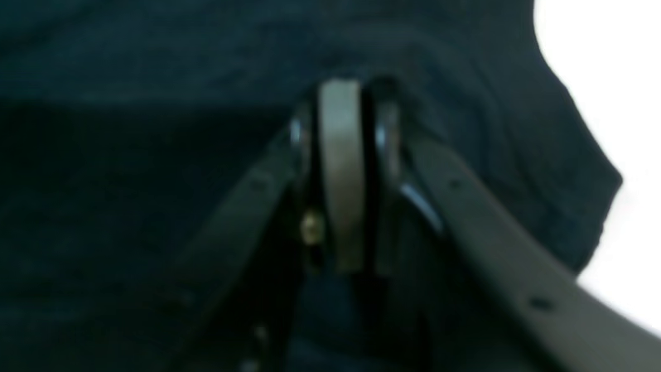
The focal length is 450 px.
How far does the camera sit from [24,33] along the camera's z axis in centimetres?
15.7

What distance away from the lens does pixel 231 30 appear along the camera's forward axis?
15.1cm

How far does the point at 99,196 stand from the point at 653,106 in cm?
18.7

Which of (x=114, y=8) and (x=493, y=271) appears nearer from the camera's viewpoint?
(x=493, y=271)

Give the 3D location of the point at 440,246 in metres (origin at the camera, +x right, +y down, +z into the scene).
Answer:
(0.018, 0.010, 0.074)

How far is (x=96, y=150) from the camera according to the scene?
14.7 cm

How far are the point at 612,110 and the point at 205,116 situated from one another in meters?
0.137

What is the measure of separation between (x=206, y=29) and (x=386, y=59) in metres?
0.061

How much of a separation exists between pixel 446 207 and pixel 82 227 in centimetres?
12.2

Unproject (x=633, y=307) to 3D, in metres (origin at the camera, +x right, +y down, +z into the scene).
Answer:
(0.099, 0.040, 0.144)

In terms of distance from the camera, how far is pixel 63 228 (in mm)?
149

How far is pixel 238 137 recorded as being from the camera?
5.67 inches

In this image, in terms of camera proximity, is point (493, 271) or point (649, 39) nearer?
point (493, 271)

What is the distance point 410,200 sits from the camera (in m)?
0.083

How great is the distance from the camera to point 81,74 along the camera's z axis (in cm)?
15.3

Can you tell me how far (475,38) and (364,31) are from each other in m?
0.037

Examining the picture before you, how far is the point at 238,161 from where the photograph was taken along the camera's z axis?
14.4cm

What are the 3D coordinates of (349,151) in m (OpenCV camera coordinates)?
(0.004, -0.008, 0.097)

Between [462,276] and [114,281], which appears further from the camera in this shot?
[114,281]

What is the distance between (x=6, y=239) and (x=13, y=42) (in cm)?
6.5

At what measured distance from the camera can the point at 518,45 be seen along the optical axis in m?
0.144
